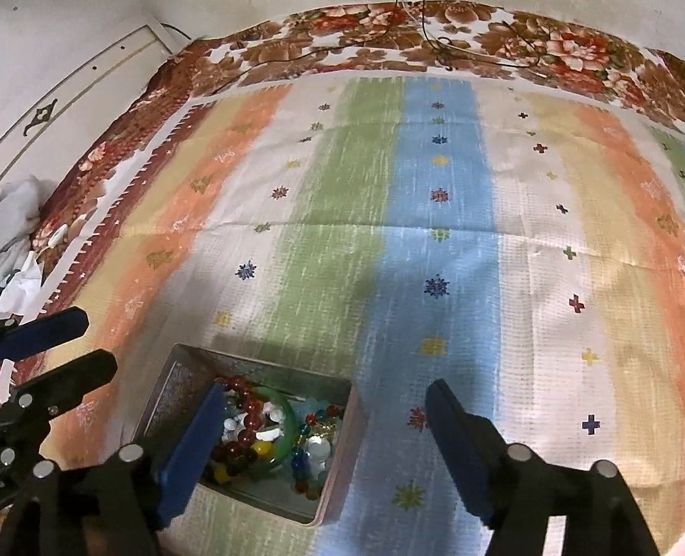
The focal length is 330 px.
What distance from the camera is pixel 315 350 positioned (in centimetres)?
27.6

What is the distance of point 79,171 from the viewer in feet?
2.007

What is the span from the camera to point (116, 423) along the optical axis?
0.796ft

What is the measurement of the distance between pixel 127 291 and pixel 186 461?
36.1 cm

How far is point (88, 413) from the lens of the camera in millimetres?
252

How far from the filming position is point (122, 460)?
0.059 m

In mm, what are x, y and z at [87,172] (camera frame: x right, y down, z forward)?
(-601, -267, 596)

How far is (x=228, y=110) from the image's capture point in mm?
590

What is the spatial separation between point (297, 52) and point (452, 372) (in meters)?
0.830

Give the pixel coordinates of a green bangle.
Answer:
(292, 423)

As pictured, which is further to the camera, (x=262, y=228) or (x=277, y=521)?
(x=262, y=228)

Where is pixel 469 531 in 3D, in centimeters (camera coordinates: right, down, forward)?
(8.8, 16.7, 16.3)

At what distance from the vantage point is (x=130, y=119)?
71.3 cm

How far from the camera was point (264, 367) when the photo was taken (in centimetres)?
20.9

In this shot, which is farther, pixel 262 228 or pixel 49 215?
pixel 49 215

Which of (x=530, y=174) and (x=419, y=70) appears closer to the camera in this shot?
(x=530, y=174)

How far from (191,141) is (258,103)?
5.80 inches

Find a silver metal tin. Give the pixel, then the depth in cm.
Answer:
[178,380], 22.6 cm

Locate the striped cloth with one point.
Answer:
(436, 223)

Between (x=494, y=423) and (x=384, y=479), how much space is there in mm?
90
